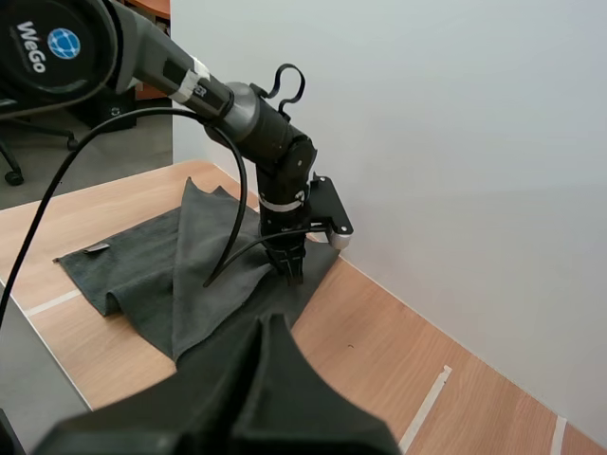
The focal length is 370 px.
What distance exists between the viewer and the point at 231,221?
0.69m

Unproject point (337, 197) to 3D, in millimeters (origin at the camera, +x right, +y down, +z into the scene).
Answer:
(40, -46, 509)

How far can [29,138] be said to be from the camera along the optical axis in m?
1.88

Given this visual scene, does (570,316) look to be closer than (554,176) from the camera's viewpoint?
No

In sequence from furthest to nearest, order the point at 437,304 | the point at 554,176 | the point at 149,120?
1. the point at 149,120
2. the point at 437,304
3. the point at 554,176

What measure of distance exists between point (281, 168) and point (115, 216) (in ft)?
1.24

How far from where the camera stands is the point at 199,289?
0.54 m

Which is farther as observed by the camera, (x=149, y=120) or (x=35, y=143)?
(x=149, y=120)

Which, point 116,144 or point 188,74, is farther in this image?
point 116,144

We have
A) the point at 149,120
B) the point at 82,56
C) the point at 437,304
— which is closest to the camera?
the point at 82,56

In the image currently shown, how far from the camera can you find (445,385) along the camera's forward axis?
1.744ft

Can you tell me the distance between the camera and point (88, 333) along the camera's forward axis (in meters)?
0.46

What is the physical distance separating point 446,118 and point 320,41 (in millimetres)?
222

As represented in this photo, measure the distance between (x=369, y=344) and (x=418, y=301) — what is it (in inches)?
4.98

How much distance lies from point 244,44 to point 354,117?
25.1 cm

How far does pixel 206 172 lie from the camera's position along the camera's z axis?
2.638ft

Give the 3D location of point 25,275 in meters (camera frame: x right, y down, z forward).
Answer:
(-0.389, 0.062, 0.500)

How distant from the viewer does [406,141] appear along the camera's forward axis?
1.714 ft

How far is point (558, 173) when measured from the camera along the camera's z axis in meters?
0.42

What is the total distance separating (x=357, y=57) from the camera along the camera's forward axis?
518 millimetres

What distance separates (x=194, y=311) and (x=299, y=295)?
0.16m

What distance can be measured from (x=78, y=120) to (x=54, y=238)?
1.94 meters

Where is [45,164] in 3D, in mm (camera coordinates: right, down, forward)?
(-1272, -321, 1759)
